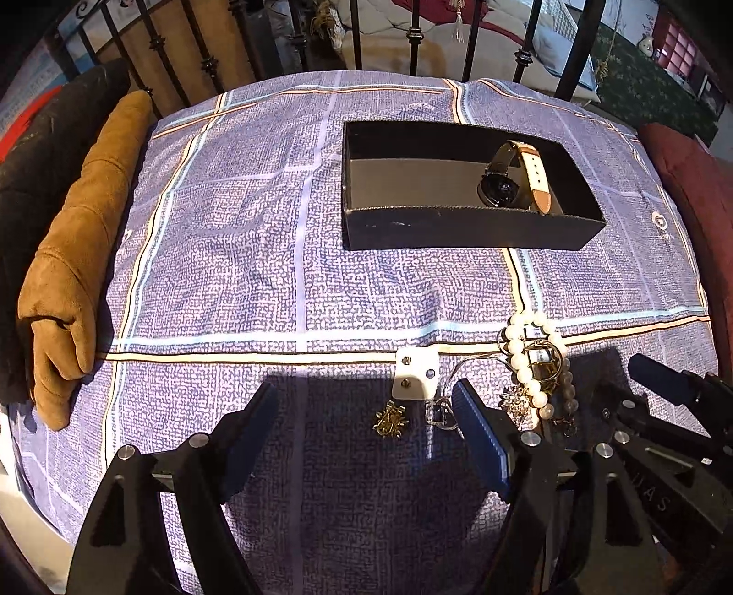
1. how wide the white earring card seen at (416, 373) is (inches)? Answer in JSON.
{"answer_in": 1}
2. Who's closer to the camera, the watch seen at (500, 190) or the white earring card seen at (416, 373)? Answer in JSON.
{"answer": "white earring card"}
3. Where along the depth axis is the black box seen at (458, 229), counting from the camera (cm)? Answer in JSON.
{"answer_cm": 17}
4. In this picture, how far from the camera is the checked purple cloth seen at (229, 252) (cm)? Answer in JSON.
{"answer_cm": 18}
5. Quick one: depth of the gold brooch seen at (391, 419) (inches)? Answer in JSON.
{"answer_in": 5}
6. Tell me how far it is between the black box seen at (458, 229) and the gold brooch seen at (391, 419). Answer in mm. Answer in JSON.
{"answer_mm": 121}
